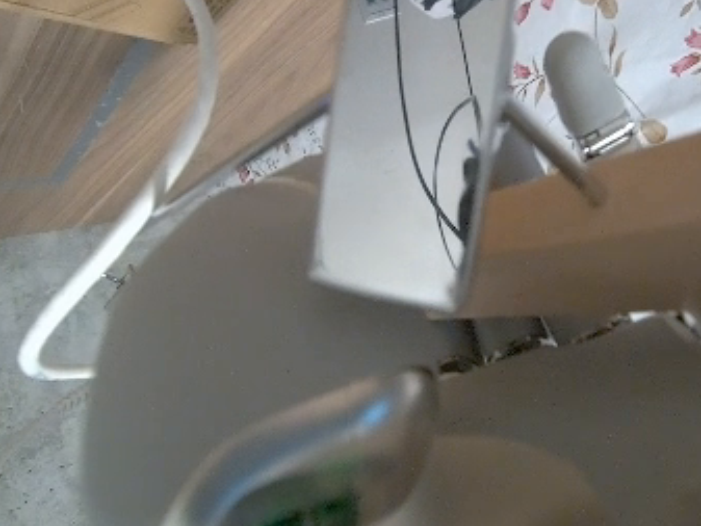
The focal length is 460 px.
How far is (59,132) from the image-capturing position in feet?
1.726

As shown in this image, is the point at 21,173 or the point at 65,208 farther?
the point at 65,208

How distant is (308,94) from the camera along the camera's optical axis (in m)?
0.616

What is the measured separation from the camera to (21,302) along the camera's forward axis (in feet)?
2.621

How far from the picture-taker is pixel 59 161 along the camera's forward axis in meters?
0.596

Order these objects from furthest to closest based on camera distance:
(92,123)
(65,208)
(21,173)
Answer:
(65,208), (21,173), (92,123)

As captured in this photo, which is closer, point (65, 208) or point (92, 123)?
point (92, 123)

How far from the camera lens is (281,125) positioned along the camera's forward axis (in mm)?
673

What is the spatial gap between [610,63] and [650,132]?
2.77 inches

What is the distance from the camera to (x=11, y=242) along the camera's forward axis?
2.651ft

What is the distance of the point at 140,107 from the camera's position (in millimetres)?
521

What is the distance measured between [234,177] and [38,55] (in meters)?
0.471

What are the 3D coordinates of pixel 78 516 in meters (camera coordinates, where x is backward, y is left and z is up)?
(-0.780, 0.391, -0.341)

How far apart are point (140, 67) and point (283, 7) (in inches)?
5.63

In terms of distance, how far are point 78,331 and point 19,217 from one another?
0.632ft

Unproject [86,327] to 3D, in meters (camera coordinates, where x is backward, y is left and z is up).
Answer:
(-0.845, 0.423, -0.093)

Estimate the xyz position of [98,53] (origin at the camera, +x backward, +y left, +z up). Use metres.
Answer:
(-0.414, 0.206, 0.163)

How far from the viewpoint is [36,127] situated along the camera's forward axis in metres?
0.504

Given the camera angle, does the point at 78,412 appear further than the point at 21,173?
Yes

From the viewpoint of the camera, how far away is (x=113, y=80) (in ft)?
1.508

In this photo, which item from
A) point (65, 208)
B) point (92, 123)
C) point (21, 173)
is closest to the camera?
point (92, 123)

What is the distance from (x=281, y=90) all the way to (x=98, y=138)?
0.209 m

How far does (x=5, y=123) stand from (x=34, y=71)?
9.2 centimetres
